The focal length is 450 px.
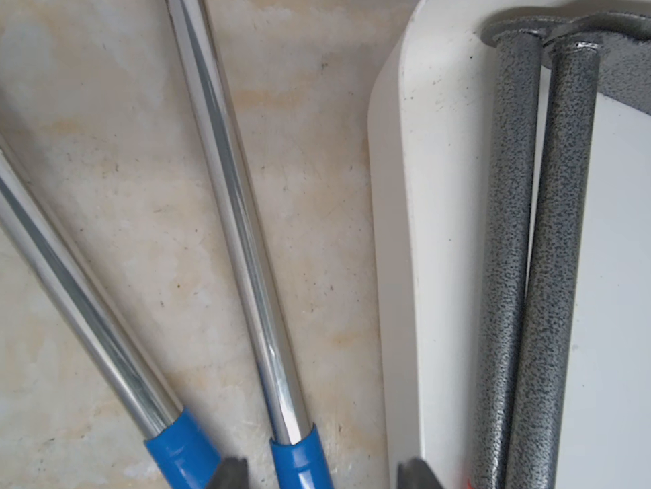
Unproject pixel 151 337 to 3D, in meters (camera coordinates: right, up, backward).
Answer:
(-0.091, -0.044, -0.235)

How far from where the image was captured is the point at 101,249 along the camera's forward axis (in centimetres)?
22.6

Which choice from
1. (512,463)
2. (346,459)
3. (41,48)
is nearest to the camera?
(41,48)

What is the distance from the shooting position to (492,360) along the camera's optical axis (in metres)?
0.245

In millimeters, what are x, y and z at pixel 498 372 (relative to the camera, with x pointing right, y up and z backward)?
(89, -60, -244)

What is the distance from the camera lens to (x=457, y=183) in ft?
0.854

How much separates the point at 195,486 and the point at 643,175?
0.300 m

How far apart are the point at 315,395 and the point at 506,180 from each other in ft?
0.485

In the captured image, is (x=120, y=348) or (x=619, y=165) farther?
(x=619, y=165)

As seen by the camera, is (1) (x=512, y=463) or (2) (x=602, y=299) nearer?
(1) (x=512, y=463)

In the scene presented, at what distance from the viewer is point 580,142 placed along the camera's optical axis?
0.227 meters

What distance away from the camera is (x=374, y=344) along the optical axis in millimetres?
261

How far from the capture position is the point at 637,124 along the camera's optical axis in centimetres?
27.7

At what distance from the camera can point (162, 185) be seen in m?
0.230

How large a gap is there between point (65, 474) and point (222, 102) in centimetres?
19.2

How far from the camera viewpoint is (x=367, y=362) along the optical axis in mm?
261

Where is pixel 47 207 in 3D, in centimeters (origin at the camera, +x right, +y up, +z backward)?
(-13.0, 1.6, -20.4)

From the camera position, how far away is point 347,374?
0.259 meters

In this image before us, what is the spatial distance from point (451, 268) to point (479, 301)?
0.024m

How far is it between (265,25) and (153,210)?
0.110 m

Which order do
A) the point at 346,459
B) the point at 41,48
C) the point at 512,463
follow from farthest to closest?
the point at 346,459 → the point at 512,463 → the point at 41,48

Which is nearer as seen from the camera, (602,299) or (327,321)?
(327,321)

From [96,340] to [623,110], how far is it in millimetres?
315
